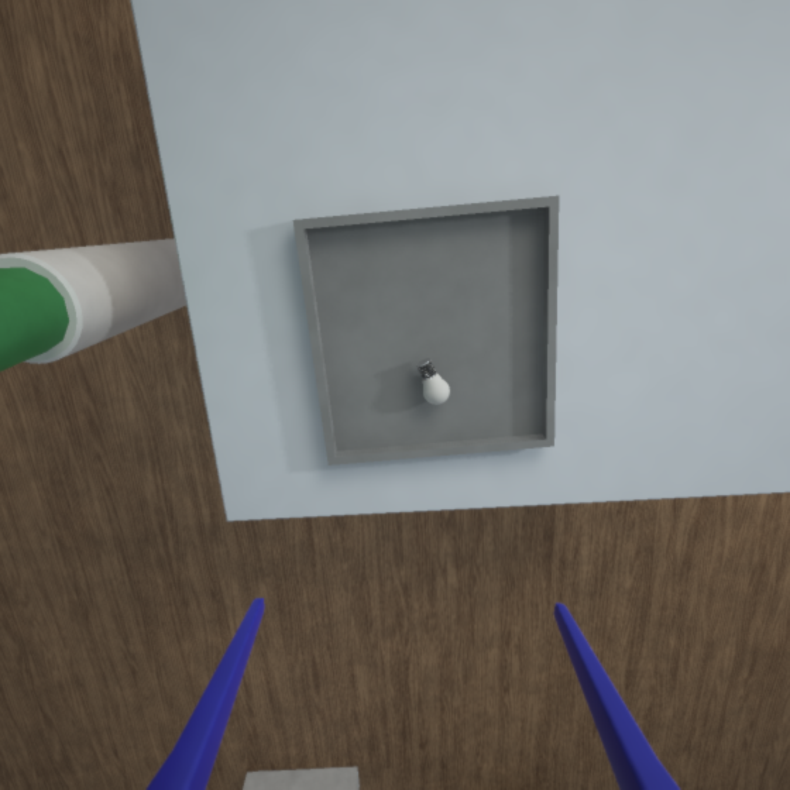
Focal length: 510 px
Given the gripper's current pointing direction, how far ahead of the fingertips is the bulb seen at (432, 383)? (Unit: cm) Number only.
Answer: 28.7
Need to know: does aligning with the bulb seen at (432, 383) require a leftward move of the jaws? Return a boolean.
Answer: false
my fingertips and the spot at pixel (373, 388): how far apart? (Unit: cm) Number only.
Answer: 30.9
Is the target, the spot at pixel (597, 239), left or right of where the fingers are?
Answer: right
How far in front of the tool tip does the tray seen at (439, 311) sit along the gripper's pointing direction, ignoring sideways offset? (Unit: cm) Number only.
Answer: 30.6
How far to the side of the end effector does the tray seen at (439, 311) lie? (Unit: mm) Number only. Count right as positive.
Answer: 32
